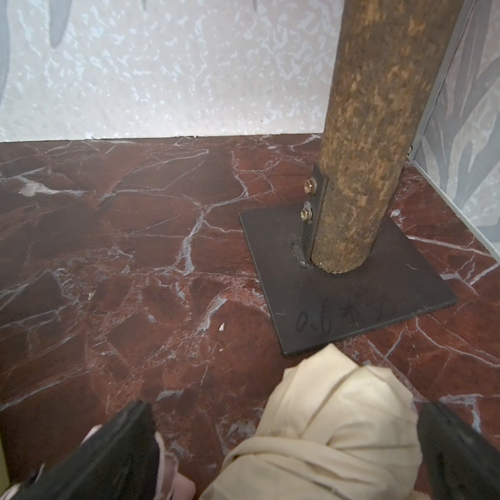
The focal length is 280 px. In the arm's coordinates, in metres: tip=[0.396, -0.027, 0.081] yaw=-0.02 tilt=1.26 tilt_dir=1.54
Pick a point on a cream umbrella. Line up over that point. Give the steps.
Cream umbrella: pixel (336, 423)
Where the gripper would land: (284, 433)
Error right in the image ≈ 0.020 m
Error up in the image ≈ 0.000 m
Image right, in the arm's axes = (cos(yaw), sin(yaw)) = (cos(-0.02), sin(-0.02)) = (1.000, -0.020)
Image up, in the arm's axes = (-sin(yaw), cos(yaw)) = (0.020, 1.000)
Move = error right × image right + error up × image up = 0.020 × (1.000, -0.020) + 0.000 × (0.020, 1.000) = (0.020, 0.000) m
Target = tip + move = (0.396, -0.027) + (0.020, 0.000) = (0.416, -0.027) m
Distance to move = √(0.020² + 0.000²) = 0.02000 m
Lined up before the move (within 0.02 m)? 0.02000 ≥ 0.02, so no
